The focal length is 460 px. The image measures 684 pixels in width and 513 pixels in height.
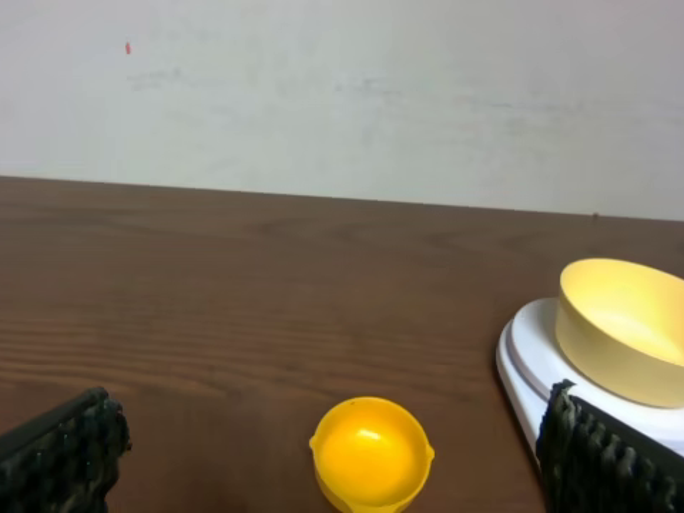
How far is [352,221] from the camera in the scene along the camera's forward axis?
0.559m

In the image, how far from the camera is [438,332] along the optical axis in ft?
1.291

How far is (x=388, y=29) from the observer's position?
52.0 cm

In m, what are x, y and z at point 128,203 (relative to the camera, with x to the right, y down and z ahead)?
(-0.254, -0.064, 0.546)

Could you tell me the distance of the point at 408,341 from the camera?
380mm

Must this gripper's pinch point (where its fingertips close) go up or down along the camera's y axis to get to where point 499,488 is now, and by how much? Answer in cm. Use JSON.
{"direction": "down", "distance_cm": 10.3}

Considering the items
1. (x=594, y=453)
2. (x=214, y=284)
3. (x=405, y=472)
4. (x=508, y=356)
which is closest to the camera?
(x=594, y=453)

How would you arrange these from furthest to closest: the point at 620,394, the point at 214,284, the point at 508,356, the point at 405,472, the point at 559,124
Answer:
1. the point at 559,124
2. the point at 214,284
3. the point at 508,356
4. the point at 620,394
5. the point at 405,472

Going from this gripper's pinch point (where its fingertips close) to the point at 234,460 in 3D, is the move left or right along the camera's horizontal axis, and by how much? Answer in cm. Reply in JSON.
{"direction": "left", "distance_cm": 6.1}

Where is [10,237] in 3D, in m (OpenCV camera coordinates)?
(-0.334, -0.019, 0.457)

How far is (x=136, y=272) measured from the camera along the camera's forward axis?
1.393 feet

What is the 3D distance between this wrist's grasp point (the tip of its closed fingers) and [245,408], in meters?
0.228

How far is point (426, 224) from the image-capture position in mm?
572

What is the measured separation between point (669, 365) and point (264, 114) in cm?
46.7

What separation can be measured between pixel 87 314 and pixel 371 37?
0.409 meters

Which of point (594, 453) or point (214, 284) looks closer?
point (594, 453)

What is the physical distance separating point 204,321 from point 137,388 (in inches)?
3.16

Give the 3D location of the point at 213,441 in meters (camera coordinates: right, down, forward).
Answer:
(-0.079, 0.113, 0.281)

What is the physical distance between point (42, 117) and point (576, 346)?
1.991 ft

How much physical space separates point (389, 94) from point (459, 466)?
42.2 centimetres

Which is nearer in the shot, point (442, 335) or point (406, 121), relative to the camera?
point (442, 335)

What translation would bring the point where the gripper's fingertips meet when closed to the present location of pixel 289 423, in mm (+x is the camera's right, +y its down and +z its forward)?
(-31, 74, 203)

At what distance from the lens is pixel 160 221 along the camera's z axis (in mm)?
514

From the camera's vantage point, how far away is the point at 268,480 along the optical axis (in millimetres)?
262

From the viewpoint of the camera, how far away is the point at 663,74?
566 millimetres

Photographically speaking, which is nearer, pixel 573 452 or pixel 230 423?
pixel 573 452

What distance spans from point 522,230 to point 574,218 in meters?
0.107
